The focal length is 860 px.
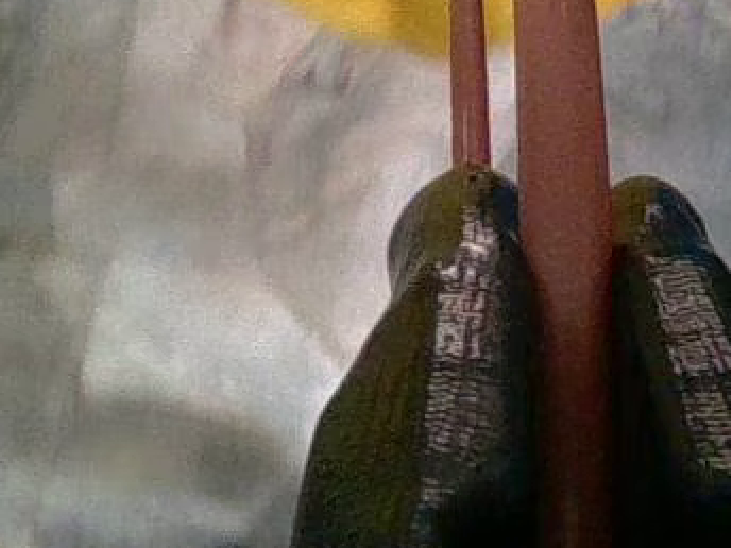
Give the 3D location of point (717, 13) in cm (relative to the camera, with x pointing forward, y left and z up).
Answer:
(94.0, -41.3, 30.5)

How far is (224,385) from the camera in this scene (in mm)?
893

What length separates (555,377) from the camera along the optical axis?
0.07 m

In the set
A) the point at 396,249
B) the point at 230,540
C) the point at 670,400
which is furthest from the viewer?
the point at 230,540

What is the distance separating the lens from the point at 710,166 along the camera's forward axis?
2.829 feet

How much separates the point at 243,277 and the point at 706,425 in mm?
889

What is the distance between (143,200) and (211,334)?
19.1cm

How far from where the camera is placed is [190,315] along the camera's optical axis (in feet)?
3.06

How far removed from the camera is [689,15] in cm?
94.7

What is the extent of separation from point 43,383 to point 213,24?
0.47 m

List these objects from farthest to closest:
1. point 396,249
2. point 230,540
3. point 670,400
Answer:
point 230,540
point 396,249
point 670,400

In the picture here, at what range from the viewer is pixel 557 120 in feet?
0.27

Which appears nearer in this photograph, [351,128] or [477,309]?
[477,309]

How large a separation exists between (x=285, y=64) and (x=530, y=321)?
1012mm

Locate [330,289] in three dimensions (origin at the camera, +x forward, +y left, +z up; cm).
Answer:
(90.7, 3.3, -1.4)

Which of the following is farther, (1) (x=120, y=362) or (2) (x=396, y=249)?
(1) (x=120, y=362)

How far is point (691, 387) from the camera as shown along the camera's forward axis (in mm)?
62

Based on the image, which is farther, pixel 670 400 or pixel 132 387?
pixel 132 387

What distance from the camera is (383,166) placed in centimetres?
95.1

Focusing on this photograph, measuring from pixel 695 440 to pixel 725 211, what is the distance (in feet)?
2.81

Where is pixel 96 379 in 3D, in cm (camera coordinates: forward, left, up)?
(93.1, 26.8, -10.3)

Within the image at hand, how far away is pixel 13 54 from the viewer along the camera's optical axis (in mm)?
1144

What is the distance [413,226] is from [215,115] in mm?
981
